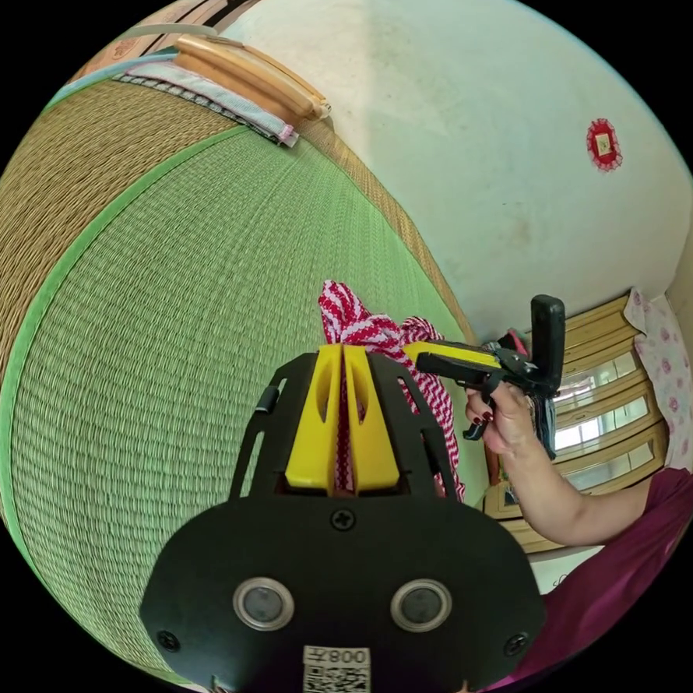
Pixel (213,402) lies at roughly fifteen centimetres from the camera.
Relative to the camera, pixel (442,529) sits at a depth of four centimetres.
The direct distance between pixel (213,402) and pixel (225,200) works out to twenty-three centimetres.
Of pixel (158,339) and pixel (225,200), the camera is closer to pixel (158,339).
